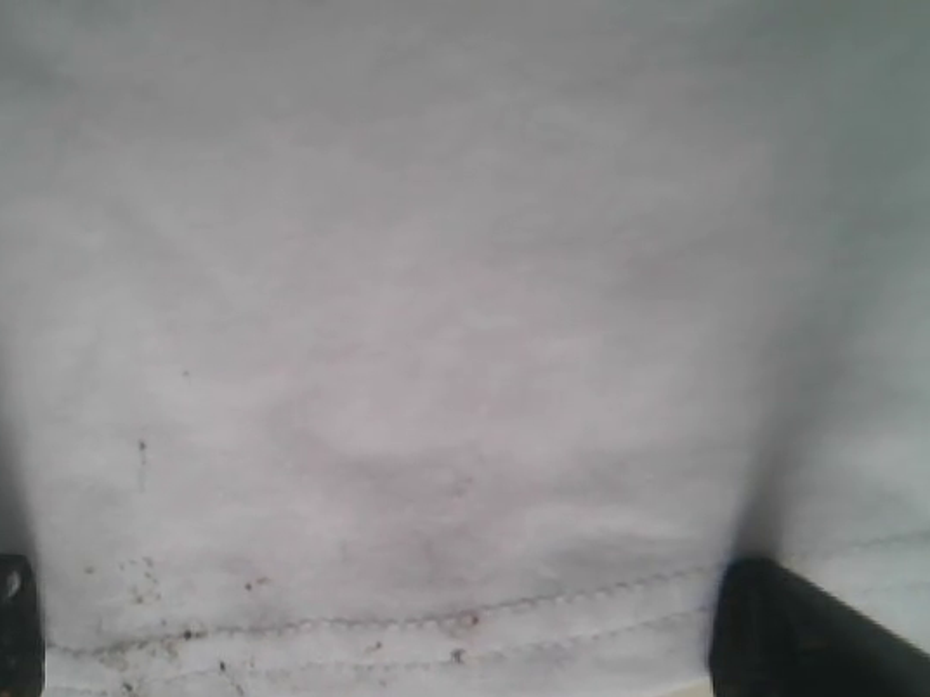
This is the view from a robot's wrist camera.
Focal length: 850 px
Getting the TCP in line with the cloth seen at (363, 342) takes 0.1cm to the left and 3.8cm up.
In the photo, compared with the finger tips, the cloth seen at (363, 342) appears higher.
